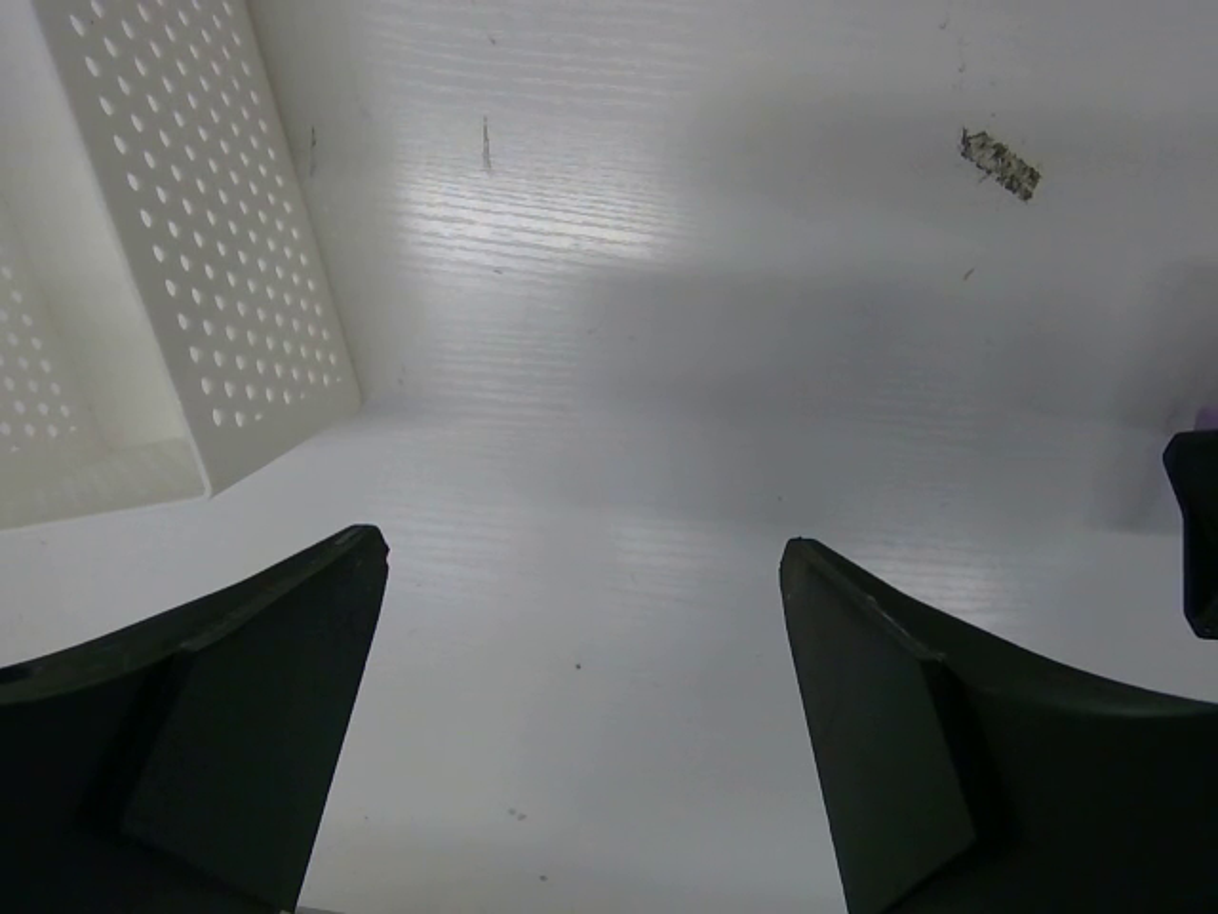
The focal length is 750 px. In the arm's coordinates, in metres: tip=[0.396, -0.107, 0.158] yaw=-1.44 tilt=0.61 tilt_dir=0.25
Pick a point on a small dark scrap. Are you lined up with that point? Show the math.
Small dark scrap: at (998, 162)
Where the gripper would land, going straight down: (626, 403)
Gap right in the picture ≈ 0.124 m
Gap up in the picture ≈ 0.087 m
Picture right, in the arm's axes = (cos(yaw), sin(yaw)) = (cos(-1.44), sin(-1.44)) = (0.130, -0.991)
Picture up, in the arm's axes = (-sin(yaw), cos(yaw)) = (0.991, 0.130)
Move = gap right * picture right + gap up * picture up = 0.124 * (0.130, -0.991) + 0.087 * (0.991, 0.130) = (0.102, -0.112) m
Target = tip + move = (0.396, -0.107) + (0.102, -0.112) = (0.498, -0.219) m
Length of the move = sqrt(0.102^2 + (-0.112)^2) = 0.151 m
Lined up (within 0.02 m)? 0.151 >= 0.02, so no
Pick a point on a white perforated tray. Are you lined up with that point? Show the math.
White perforated tray: at (212, 248)
Where the gripper would land, going straight down: (626, 403)
Gap right in the picture ≈ -0.119 m
Gap up in the picture ≈ 0.057 m
Picture right, in the arm's axes = (cos(yaw), sin(yaw)) = (cos(-1.44), sin(-1.44)) = (0.130, -0.991)
Picture up, in the arm's axes = (-sin(yaw), cos(yaw)) = (0.991, 0.130)
Move = gap right * picture right + gap up * picture up = -0.119 * (0.130, -0.991) + 0.057 * (0.991, 0.130) = (0.041, 0.125) m
Target = tip + move = (0.396, -0.107) + (0.041, 0.125) = (0.437, 0.018) m
Length of the move = sqrt(0.041^2 + 0.125^2) = 0.132 m
Lined up (within 0.02 m)? 0.132 >= 0.02, so no
